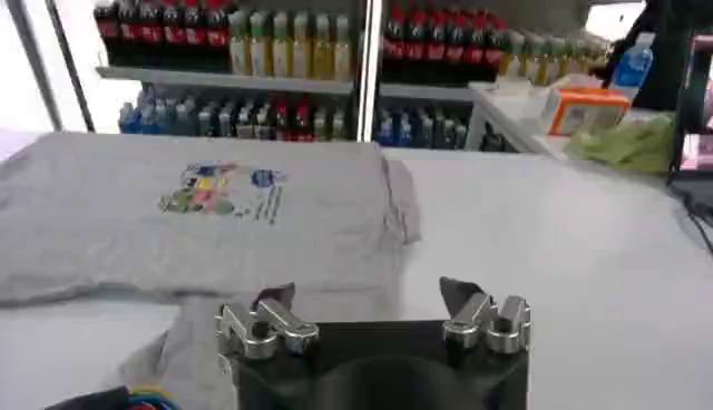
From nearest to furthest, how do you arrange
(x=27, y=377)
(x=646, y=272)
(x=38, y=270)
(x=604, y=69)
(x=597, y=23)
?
(x=27, y=377)
(x=38, y=270)
(x=646, y=272)
(x=604, y=69)
(x=597, y=23)

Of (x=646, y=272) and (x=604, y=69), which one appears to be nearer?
(x=646, y=272)

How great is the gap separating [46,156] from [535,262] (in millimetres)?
696

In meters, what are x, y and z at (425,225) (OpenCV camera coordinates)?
(0.082, 0.018, 0.470)

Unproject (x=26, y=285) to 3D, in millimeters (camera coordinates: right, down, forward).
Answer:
(-303, 67, 330)

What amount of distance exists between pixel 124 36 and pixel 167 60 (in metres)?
0.14

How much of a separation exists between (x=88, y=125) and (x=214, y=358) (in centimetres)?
135.6

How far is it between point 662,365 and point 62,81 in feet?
8.26

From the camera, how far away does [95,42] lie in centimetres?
179.5

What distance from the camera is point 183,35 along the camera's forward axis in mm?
1233

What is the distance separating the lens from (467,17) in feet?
4.43

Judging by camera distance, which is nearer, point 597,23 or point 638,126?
point 638,126

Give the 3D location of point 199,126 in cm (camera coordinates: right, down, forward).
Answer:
(-61.9, -32.8, 141.1)

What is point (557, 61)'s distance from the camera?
1327 millimetres

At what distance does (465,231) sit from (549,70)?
1.17m

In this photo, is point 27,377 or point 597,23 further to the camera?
point 597,23

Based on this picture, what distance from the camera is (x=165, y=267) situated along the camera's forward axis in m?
0.37

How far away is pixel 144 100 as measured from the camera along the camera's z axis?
4.879ft

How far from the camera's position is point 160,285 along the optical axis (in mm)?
342

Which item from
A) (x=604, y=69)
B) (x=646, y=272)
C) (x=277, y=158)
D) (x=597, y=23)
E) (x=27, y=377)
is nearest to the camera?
(x=27, y=377)

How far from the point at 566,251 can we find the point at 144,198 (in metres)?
0.53

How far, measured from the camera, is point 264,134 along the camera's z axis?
4.615 feet

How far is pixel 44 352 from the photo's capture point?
0.28 metres
